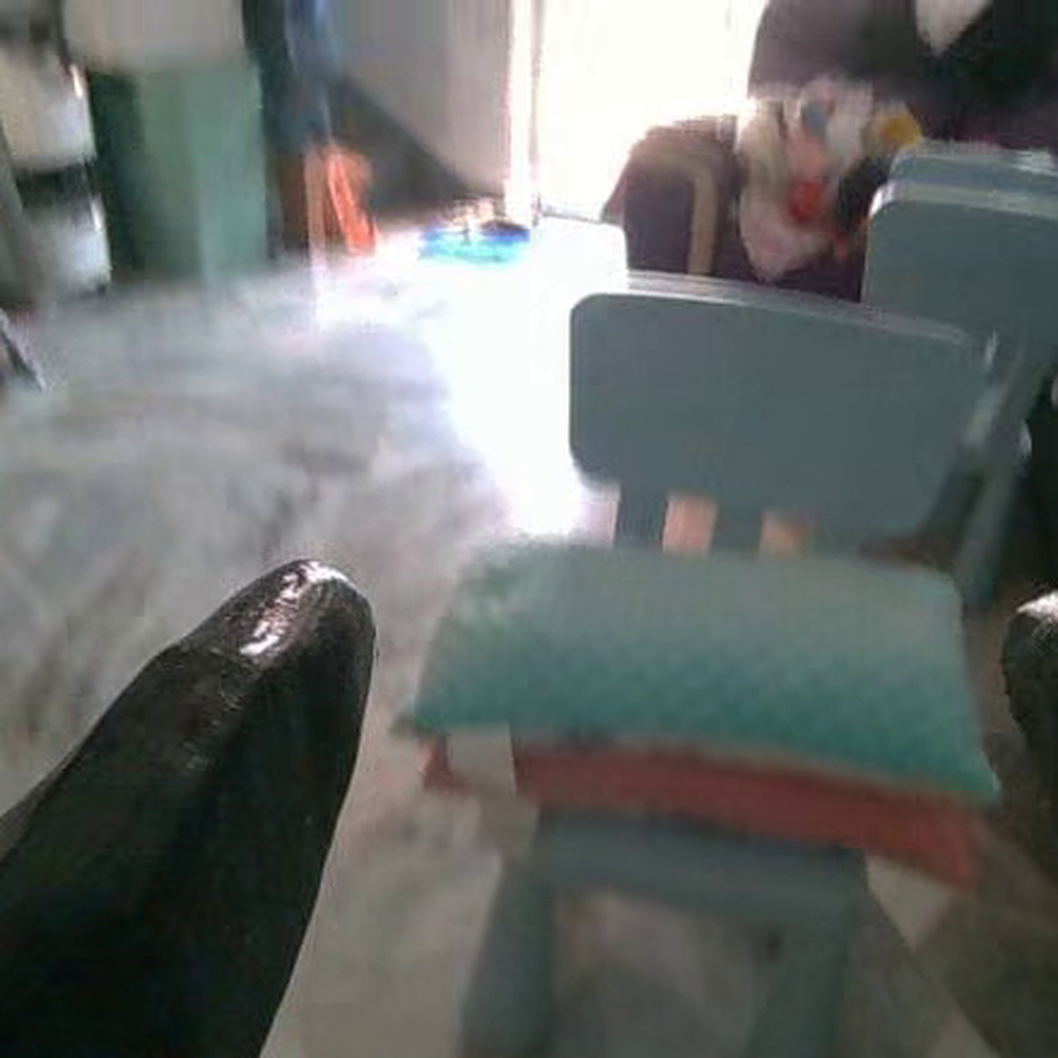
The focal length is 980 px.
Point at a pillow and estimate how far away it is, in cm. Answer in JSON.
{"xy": [825, 663], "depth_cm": 73.8}
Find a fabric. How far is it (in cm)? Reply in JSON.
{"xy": [921, 830], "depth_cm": 74.6}
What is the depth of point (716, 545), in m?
0.944
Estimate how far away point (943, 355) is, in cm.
85.9
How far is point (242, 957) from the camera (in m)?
0.071
